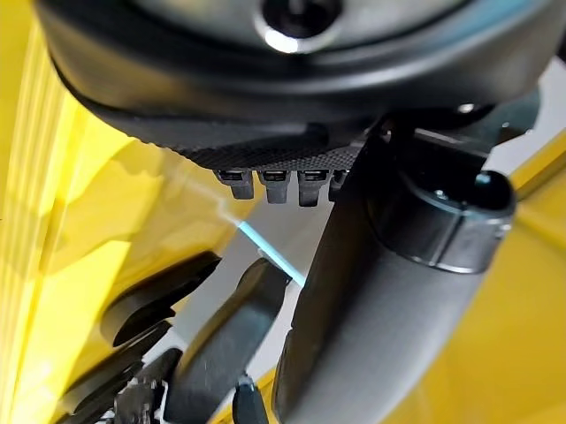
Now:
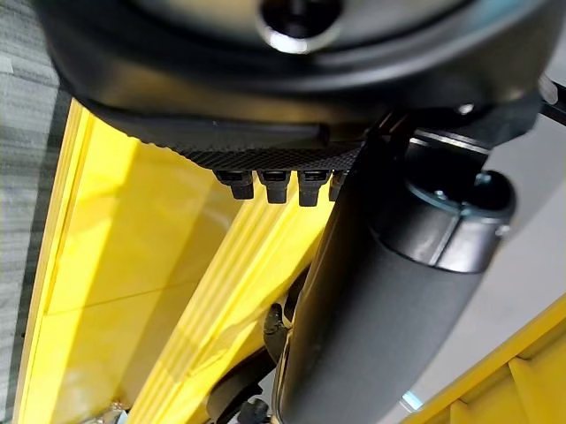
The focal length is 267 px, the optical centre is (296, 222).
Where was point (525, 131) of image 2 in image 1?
on the gripper
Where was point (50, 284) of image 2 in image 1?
out of view
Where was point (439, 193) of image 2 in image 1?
on the gripper
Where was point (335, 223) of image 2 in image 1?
on the gripper
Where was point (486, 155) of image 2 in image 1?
on the gripper
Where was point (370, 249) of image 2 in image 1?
on the gripper
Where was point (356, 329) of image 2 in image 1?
on the gripper
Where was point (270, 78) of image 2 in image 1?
on the gripper
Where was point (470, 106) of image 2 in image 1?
on the gripper
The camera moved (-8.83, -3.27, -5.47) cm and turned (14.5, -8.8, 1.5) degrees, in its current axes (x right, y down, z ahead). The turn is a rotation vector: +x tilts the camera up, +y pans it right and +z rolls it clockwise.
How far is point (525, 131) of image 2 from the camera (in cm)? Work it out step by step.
Same point in image 1: it moves with the camera, so can't triangulate
Depth by eye ≈ 5.0 cm
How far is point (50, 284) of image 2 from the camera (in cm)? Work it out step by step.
Same point in image 1: out of view, so can't triangulate
Depth by eye ≈ 51.3 cm
